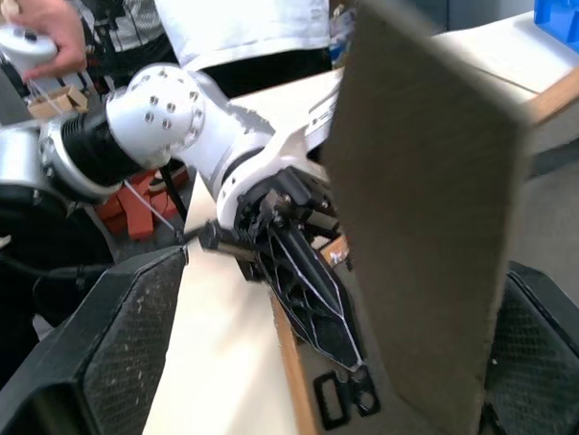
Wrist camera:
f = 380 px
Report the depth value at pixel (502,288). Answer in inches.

2.8 inches

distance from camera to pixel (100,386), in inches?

2.3 inches

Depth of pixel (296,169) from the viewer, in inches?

7.8 inches

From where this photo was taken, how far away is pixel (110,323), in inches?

2.4 inches

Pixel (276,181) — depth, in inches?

7.6 inches

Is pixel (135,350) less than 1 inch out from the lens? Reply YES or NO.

NO

